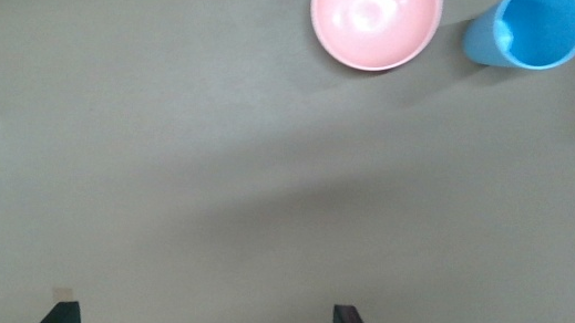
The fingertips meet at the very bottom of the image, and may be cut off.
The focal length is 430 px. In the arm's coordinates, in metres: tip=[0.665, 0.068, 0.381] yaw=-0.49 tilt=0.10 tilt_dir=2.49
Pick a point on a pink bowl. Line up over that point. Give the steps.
Pink bowl: at (376, 4)
Where the gripper would land: (256, 174)
Offset right in the image ~ 0.141 m
Offset up in the image ~ 0.200 m
Image right, in the arm's axes = (cos(yaw), sin(yaw)) = (cos(-0.49), sin(-0.49)) = (0.882, -0.471)
Image up, in the arm's axes = (-sin(yaw), cos(yaw)) = (0.471, 0.882)
Move = offset right * image right + offset up * image up = 0.141 * (0.882, -0.471) + 0.200 * (0.471, 0.882) = (0.219, 0.110) m
Goal = tip + move = (0.665, 0.068) + (0.219, 0.110) = (0.884, 0.178) m
Distance to move = sqrt(0.219**2 + 0.110**2) = 0.245 m
Lined up before moving (within 0.02 m)? 0.245 >= 0.02, so no
